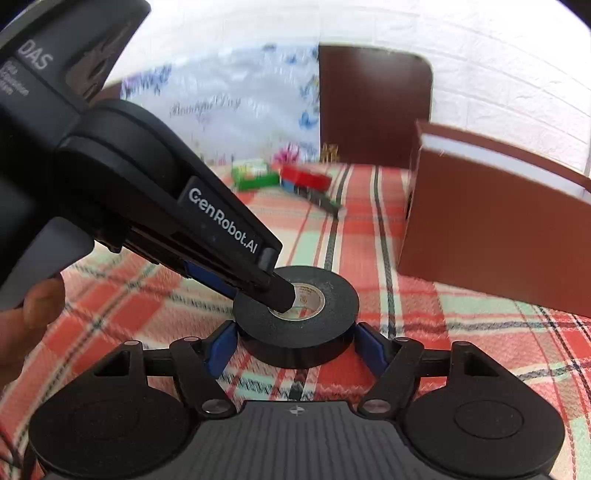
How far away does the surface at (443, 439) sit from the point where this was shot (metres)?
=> Estimated at 0.041 m.
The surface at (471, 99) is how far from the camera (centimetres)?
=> 37.8 cm or so.
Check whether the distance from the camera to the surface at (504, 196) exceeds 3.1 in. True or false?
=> true
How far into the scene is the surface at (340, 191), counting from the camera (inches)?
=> Approximately 13.7 in.
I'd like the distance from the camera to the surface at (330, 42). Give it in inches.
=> Somewhere near 14.5 in.
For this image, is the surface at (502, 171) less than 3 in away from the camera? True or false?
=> false
